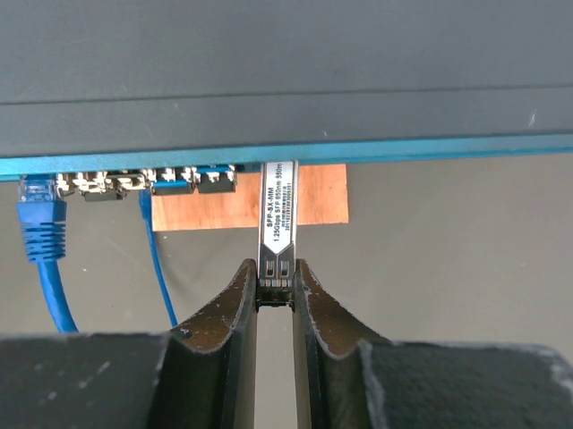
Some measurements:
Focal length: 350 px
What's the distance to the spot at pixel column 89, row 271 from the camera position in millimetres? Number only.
382
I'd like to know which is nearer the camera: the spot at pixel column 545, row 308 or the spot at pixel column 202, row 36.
spot at pixel column 202, row 36
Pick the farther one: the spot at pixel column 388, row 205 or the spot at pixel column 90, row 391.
spot at pixel column 388, row 205
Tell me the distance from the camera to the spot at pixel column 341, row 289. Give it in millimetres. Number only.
418
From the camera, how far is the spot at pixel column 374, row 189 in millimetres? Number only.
426
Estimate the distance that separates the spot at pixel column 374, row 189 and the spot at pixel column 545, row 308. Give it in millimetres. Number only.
280
